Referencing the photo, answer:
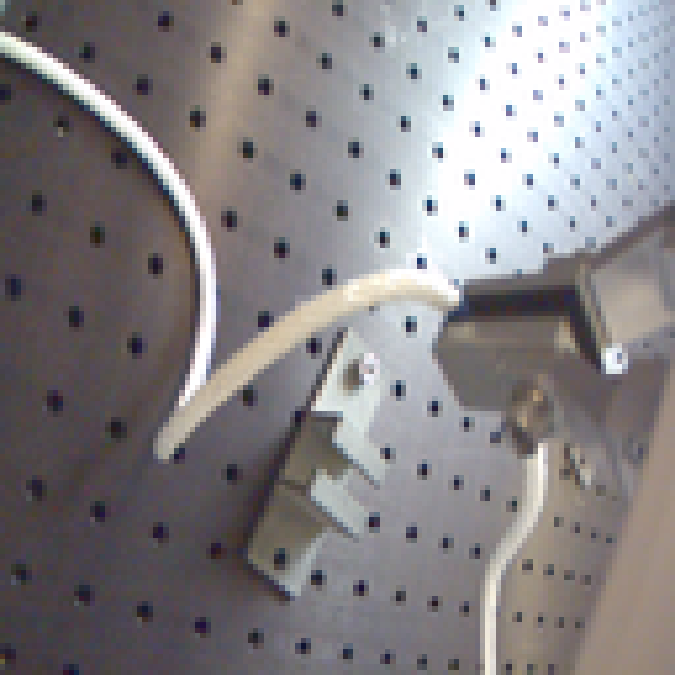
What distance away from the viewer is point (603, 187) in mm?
382

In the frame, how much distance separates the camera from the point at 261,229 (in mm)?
230

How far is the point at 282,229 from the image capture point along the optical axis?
235 millimetres

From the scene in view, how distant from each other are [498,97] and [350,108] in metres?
0.112

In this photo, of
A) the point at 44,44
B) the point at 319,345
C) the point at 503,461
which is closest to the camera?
the point at 44,44

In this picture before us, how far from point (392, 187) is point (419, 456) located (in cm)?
10.2

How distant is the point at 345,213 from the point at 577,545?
238 millimetres

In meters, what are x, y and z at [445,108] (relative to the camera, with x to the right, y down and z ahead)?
(0.059, -0.100, 0.301)

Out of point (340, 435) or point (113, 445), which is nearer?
point (113, 445)

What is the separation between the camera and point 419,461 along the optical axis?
273 millimetres

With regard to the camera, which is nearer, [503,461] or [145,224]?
[145,224]

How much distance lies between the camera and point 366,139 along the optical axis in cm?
26.1

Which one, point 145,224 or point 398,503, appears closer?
point 145,224

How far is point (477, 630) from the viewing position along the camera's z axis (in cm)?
29.4

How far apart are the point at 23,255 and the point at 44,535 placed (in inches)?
3.01

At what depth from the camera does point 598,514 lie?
0.365 metres

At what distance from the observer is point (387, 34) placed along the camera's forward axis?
27.1 cm

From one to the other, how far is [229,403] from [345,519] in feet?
0.190

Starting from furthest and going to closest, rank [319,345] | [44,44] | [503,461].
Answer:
[503,461]
[319,345]
[44,44]

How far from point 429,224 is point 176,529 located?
16.7cm

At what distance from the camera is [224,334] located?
0.720ft

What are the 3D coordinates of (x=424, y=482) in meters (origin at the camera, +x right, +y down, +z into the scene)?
(0.041, 0.053, 0.275)

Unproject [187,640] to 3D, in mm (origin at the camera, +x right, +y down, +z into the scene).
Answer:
(-63, 91, 205)
